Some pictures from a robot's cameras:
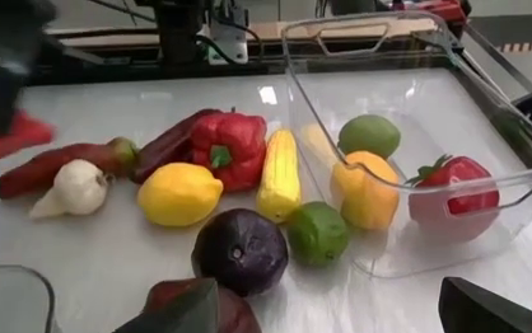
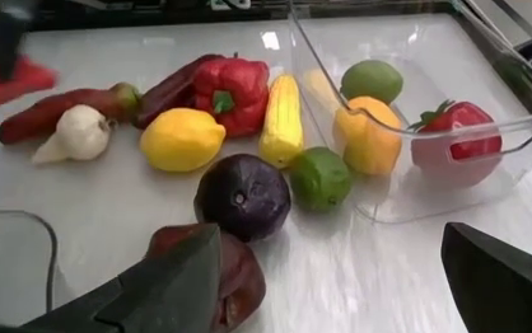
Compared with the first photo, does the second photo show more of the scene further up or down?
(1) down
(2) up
(1) down
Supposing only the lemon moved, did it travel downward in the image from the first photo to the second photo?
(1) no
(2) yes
(1) no
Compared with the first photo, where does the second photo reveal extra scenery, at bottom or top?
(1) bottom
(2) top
(1) bottom
